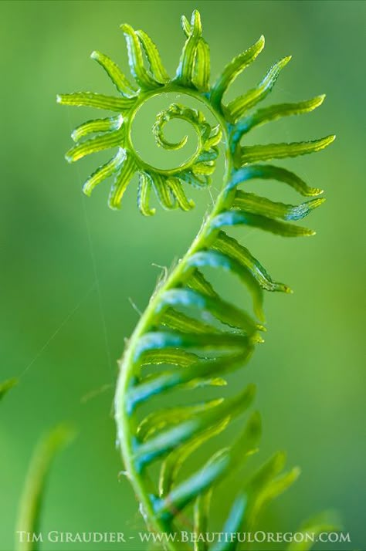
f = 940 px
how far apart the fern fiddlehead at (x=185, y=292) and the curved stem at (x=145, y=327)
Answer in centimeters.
1.1cm.
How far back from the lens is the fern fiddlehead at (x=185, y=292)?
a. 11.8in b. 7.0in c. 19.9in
b
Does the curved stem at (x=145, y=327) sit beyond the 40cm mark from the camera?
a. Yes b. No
b
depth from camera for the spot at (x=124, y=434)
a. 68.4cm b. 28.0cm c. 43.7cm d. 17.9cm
d
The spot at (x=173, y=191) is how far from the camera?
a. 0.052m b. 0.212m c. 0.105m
b
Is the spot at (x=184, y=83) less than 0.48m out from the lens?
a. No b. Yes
b
